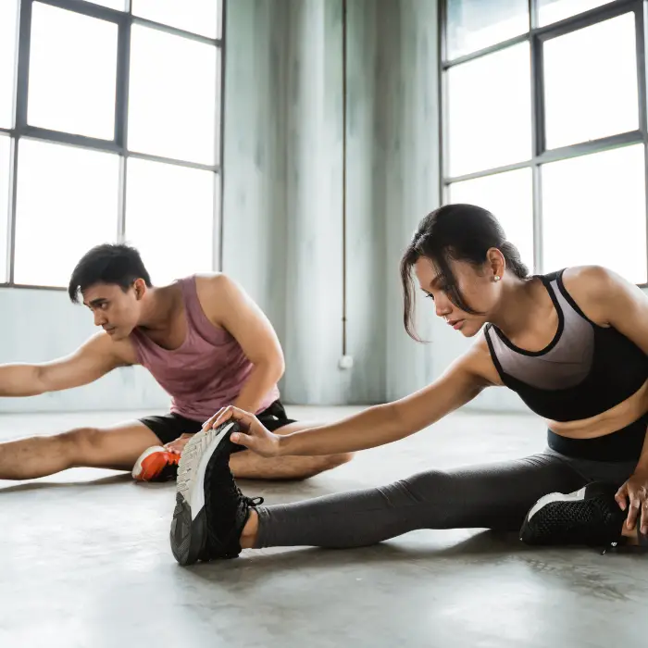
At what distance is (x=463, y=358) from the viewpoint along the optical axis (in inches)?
59.0

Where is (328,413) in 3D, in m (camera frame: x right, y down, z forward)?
(0.03, 0.63, 4.99)

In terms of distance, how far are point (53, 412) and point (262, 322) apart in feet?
11.5

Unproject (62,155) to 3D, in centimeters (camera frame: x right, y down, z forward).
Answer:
(-195, -126, 529)

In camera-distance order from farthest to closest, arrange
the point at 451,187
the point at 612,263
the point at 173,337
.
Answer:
the point at 451,187 → the point at 612,263 → the point at 173,337

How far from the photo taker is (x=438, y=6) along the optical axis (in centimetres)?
600

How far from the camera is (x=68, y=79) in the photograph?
5.37m

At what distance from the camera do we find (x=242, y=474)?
2.18 metres

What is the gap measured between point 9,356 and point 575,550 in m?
4.65

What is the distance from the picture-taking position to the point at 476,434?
3.64 m

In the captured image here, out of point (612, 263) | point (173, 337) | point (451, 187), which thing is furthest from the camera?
point (451, 187)

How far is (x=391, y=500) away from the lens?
1364 mm

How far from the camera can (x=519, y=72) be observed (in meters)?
5.48

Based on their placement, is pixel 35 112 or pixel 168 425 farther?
pixel 35 112

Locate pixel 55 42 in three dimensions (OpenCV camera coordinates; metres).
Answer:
(-2.02, -2.12, 5.32)

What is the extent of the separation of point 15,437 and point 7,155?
2.53 metres

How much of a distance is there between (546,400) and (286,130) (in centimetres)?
529

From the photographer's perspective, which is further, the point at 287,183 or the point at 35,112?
the point at 287,183

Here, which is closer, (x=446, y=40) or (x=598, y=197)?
(x=598, y=197)

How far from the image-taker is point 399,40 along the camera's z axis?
6273 millimetres

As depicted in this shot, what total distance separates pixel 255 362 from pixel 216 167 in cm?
414

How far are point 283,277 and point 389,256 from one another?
961 millimetres

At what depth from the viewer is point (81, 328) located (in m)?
5.37
